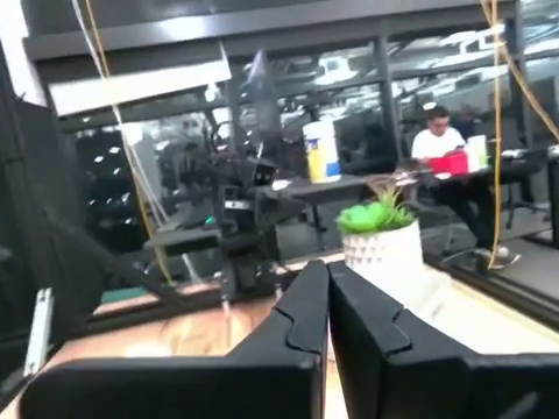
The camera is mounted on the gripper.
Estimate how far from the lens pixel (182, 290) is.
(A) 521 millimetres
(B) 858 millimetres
(B)
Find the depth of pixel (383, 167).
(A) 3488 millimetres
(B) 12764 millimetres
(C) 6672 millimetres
(A)
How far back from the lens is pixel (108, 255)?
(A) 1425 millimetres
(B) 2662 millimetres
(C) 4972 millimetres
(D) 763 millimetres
(D)
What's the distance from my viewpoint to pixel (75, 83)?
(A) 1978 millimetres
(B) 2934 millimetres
(B)
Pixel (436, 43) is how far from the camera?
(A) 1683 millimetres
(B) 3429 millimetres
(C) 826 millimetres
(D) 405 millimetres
(B)
